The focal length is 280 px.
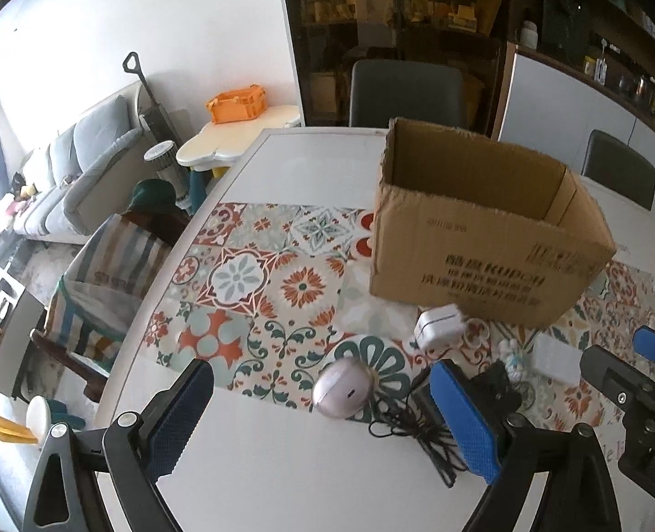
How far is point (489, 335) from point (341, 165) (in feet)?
1.237

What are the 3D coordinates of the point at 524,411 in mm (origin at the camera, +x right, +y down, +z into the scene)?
(211, 149, 213)

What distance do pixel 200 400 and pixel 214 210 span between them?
16.38 inches

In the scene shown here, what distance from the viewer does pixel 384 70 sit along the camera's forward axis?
717mm

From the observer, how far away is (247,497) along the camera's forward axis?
191mm

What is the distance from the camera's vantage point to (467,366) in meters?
0.255

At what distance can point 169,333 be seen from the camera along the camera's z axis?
30.8cm

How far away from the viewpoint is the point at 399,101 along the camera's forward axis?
2.497 feet

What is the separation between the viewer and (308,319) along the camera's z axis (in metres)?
0.309

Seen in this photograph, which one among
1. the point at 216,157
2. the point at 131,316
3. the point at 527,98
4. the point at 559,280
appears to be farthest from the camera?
the point at 216,157

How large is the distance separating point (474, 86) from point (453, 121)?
1.264 feet

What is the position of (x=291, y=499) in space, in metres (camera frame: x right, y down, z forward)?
(-0.032, 0.214, 0.190)

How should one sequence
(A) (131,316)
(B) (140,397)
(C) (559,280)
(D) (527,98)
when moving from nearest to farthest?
(C) (559,280) → (B) (140,397) → (A) (131,316) → (D) (527,98)

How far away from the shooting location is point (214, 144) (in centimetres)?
118.1

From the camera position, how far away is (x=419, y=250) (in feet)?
0.761

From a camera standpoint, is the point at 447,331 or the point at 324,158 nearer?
the point at 447,331

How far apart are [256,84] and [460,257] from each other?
1.606 metres

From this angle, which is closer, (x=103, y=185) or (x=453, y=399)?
(x=453, y=399)

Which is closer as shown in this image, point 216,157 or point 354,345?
point 354,345

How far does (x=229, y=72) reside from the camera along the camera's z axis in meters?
1.277

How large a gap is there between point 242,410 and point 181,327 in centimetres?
13.6

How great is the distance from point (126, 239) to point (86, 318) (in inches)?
6.06

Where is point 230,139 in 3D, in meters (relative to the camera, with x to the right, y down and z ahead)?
(-0.459, -0.615, 1.192)
